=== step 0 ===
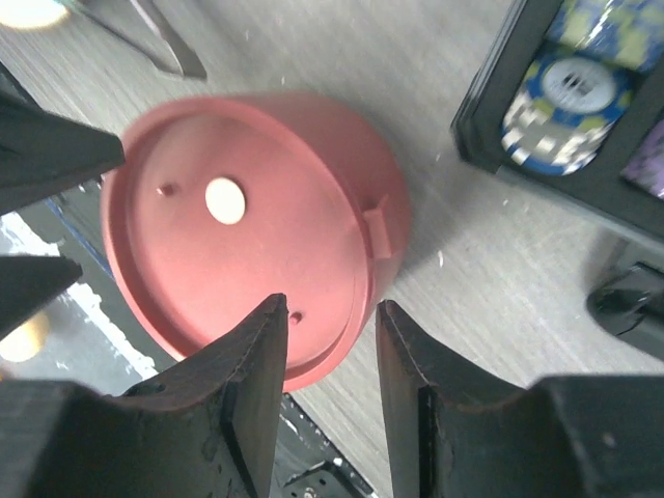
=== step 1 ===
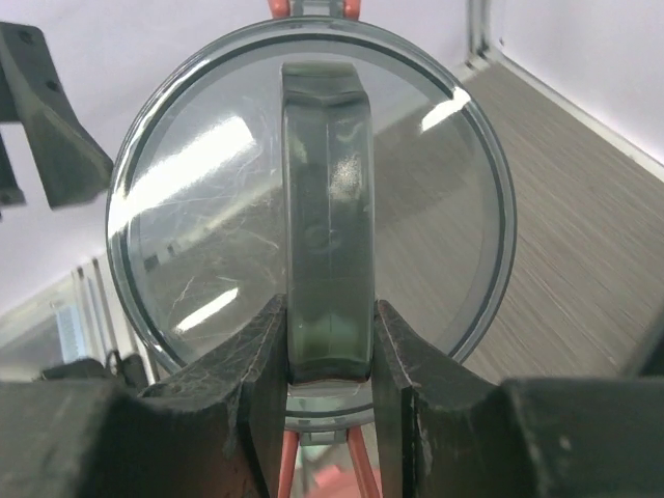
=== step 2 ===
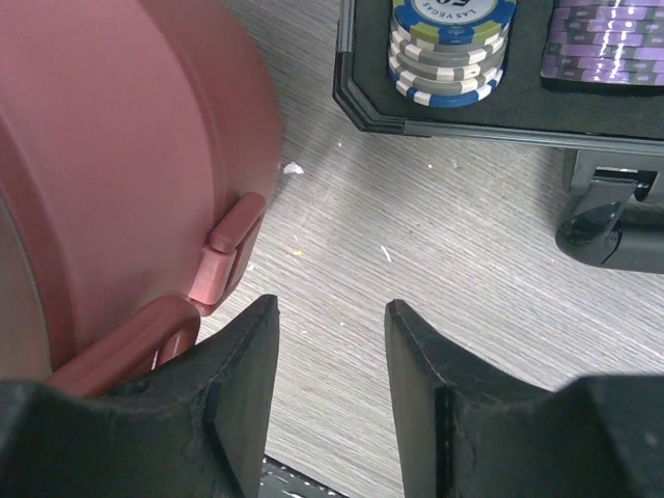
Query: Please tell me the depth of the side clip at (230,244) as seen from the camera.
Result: ~12.2 centimeters
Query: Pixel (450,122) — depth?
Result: ~15.7 centimeters
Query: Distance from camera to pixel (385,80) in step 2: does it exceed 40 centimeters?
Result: No
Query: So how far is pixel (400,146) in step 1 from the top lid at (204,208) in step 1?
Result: ~7.0 centimeters
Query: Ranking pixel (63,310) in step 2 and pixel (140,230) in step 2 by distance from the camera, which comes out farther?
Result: Pixel (140,230) in step 2
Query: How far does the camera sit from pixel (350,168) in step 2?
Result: ~22.4 centimeters
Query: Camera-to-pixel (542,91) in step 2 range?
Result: ~15.0 centimeters
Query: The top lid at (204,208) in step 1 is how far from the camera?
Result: ~15.5 centimeters
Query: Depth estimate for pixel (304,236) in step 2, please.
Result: ~24.2 centimeters
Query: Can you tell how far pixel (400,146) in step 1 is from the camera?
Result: ~15.1 centimeters
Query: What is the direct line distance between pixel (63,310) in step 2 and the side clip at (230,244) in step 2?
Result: ~5.2 centimeters
